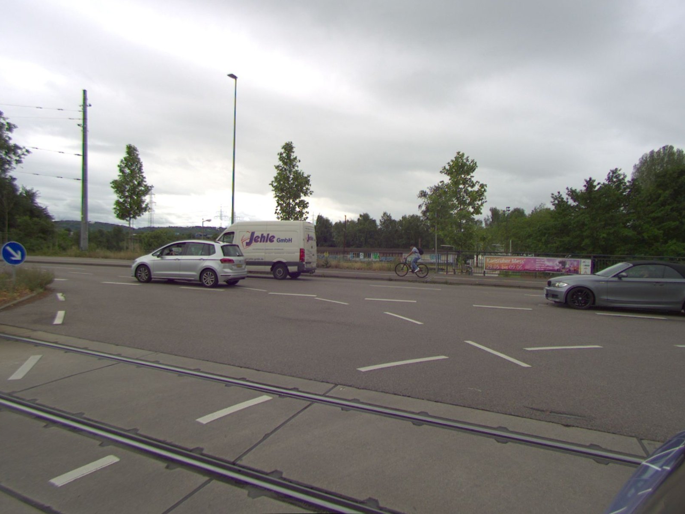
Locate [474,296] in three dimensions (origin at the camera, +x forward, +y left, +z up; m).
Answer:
(14.30, -4.30, -1.24)

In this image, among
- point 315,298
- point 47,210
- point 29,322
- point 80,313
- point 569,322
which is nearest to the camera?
point 29,322

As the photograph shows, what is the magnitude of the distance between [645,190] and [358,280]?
36.5 meters

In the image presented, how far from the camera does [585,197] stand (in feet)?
149

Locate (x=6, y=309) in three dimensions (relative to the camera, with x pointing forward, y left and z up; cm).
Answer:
(797, 664, -100)

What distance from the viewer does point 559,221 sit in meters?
48.1

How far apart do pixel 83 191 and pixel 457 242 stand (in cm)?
2737

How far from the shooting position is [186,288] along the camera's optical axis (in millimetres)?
13107

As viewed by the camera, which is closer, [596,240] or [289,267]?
[289,267]

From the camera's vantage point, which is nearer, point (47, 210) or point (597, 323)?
point (597, 323)

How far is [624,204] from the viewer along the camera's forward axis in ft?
153

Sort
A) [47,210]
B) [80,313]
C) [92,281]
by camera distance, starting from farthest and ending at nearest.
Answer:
[47,210] > [92,281] > [80,313]

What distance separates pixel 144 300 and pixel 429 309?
6827 millimetres

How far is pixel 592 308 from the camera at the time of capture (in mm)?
12170

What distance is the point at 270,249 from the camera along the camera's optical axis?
19.1 meters

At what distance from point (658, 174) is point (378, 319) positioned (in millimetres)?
49249

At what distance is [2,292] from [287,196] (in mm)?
20679

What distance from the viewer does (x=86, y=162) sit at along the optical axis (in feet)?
103

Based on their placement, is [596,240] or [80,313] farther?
[596,240]

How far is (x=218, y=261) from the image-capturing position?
1395 cm

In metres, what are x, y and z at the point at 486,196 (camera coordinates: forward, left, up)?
(24.40, -8.04, 3.26)

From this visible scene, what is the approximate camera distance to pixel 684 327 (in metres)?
9.49

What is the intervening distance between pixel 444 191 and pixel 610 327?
673 inches
